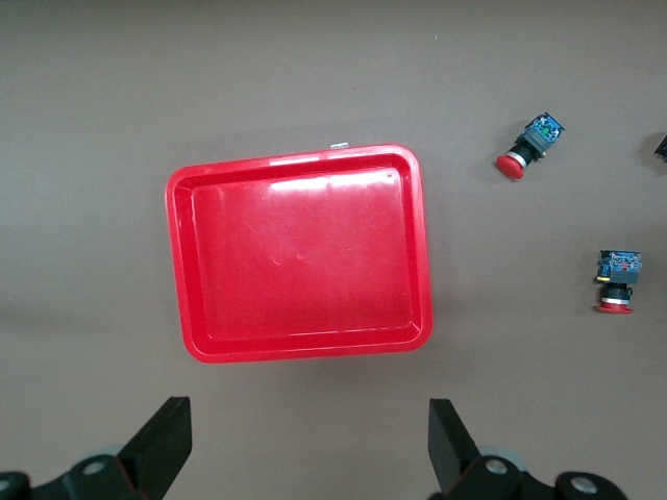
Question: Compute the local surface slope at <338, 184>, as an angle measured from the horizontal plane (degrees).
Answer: approx. 1°

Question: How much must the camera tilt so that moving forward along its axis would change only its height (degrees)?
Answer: approx. 8°

